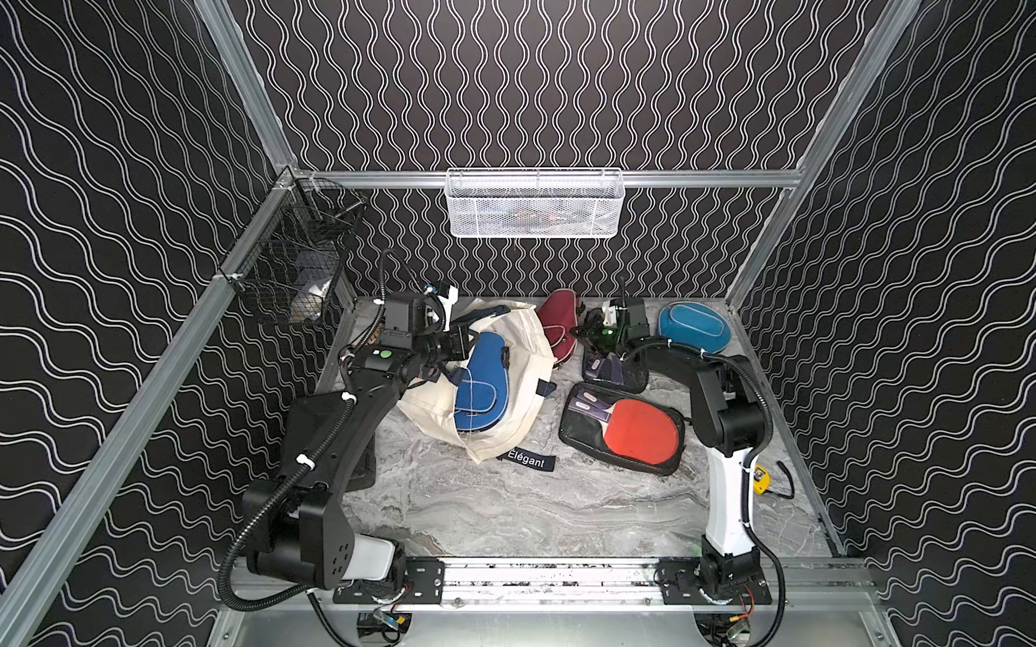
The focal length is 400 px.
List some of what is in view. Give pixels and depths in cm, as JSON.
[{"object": "white wire mesh basket", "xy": [533, 202], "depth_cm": 129.8}]
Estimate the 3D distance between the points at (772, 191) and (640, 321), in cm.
51.5
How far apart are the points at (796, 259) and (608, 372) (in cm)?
53.7
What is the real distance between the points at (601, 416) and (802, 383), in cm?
48.9
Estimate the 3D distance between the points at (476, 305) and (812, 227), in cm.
82.3
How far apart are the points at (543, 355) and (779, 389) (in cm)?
64.2
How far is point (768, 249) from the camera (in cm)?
109.3
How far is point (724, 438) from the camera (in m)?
0.585
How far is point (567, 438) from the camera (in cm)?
91.8
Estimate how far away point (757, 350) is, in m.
1.160
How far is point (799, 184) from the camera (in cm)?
94.2
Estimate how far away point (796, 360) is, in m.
0.979
